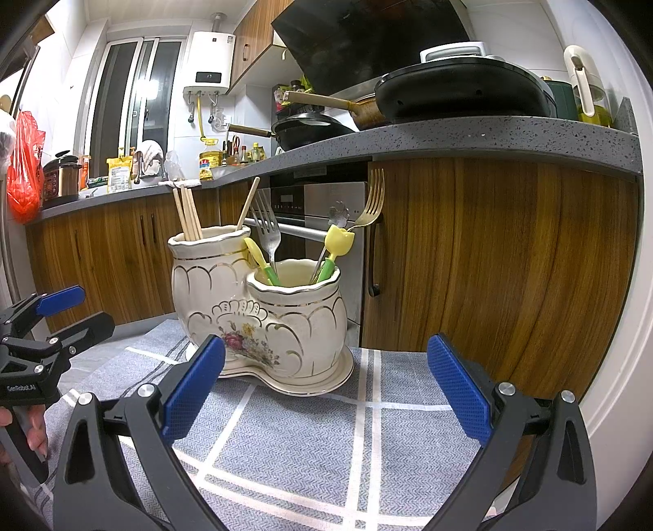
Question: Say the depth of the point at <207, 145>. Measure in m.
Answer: I'd say 1.484 m.

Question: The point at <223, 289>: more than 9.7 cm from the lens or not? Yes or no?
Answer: yes

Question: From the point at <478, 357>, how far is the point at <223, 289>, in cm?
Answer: Just about 34.7 cm.

